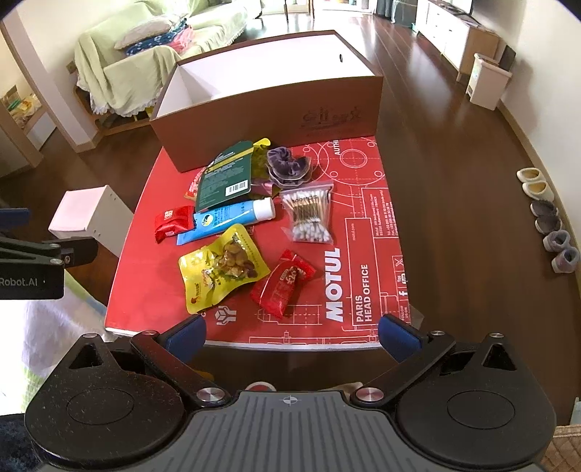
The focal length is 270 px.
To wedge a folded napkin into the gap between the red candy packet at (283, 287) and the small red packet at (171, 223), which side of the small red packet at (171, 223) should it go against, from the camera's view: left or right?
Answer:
right
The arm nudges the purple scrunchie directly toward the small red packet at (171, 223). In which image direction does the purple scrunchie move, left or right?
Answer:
left
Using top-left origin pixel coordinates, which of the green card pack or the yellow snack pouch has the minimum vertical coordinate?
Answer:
the green card pack
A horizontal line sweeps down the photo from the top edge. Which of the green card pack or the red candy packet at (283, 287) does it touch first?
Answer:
the green card pack
